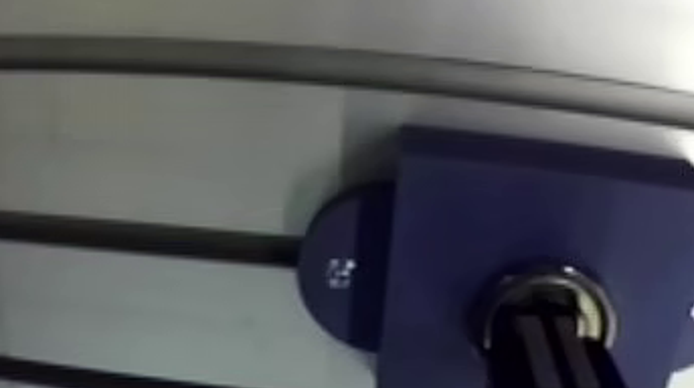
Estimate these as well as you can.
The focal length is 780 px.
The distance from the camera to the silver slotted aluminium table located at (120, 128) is 19.5 centimeters.
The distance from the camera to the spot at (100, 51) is 19.4 centimeters.
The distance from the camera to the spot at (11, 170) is 20.2 centimeters.
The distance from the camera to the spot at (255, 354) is 21.7 centimeters.
